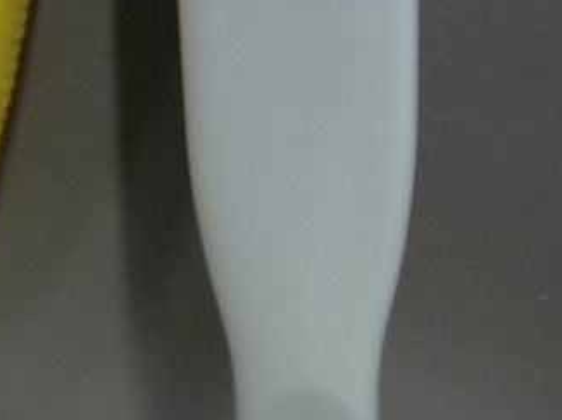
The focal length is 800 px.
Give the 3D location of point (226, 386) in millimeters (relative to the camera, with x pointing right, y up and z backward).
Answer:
(-14, -46, -209)

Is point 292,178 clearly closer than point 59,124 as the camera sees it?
Yes

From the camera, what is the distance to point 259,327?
114 mm

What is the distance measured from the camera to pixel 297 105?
0.109 metres

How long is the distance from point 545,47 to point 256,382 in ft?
0.405

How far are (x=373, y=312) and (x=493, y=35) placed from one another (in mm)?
104

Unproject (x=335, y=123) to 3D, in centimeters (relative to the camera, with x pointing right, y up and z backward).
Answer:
(0.7, 1.2, -11.0)

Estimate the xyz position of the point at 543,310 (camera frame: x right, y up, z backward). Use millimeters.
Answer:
(67, -26, -208)

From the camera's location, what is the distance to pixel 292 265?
0.112 m

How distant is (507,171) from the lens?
20.1 cm

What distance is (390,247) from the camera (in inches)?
4.60

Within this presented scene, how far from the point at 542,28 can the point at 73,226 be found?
125mm

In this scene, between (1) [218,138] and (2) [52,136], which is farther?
(2) [52,136]

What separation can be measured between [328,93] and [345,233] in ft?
0.064

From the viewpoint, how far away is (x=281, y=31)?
10.8 cm

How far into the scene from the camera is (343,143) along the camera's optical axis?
0.362 feet

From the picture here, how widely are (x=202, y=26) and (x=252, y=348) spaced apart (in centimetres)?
4.6

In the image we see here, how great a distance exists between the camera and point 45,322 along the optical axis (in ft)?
0.667

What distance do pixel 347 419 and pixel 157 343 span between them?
9.9 centimetres

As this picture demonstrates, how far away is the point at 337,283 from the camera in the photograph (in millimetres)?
113

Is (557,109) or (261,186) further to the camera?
(557,109)
